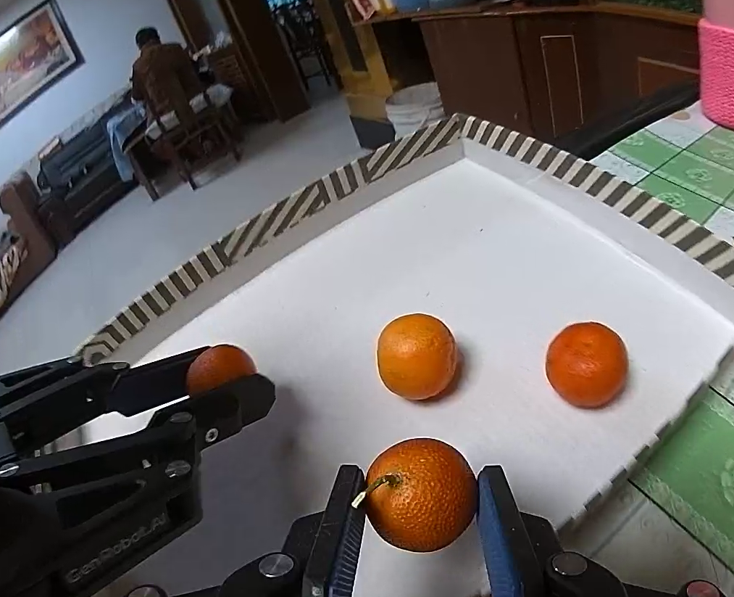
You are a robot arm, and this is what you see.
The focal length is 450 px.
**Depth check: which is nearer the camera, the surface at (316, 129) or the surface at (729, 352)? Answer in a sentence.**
Of the surface at (316, 129) and the surface at (729, 352), the shallower in depth is the surface at (729, 352).

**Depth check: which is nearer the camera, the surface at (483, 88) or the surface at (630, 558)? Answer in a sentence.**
Of the surface at (483, 88) and the surface at (630, 558), the shallower in depth is the surface at (630, 558).

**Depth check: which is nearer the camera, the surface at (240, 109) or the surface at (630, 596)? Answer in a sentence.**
Of the surface at (240, 109) and the surface at (630, 596), the shallower in depth is the surface at (630, 596).

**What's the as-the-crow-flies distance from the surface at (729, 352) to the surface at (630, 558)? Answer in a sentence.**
The actual distance between the surface at (729, 352) and the surface at (630, 558) is close to 0.08 meters.

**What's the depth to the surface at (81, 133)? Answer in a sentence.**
Along the camera's viewing axis, the surface at (81, 133) is 3.62 meters out.

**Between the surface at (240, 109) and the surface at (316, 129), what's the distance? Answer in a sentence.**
The distance separating the surface at (240, 109) and the surface at (316, 129) is roughly 1.21 meters.

